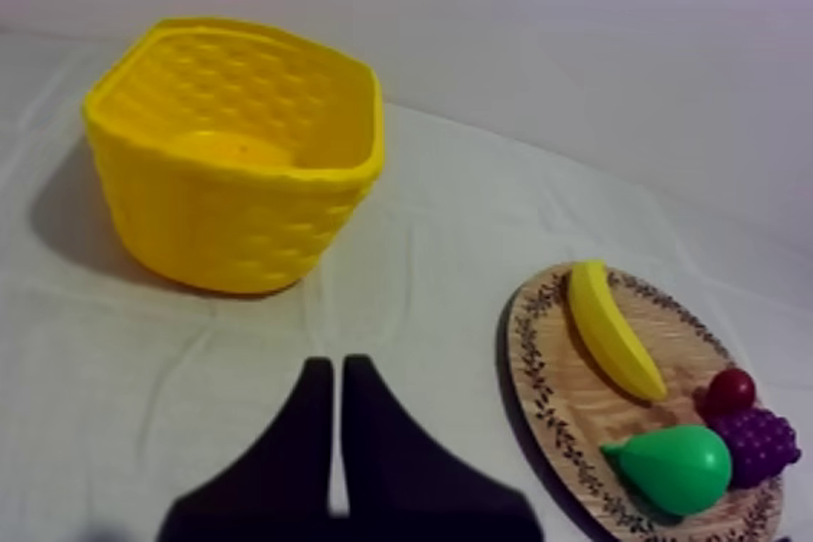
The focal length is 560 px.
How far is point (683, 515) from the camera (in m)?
0.320
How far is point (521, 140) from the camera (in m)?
0.716
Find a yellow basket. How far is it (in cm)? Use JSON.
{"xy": [234, 116], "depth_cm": 50.8}
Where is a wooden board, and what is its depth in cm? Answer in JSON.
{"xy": [580, 414], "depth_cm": 38.2}
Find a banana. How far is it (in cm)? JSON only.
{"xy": [614, 345], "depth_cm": 40.9}
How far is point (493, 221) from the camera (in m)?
0.557
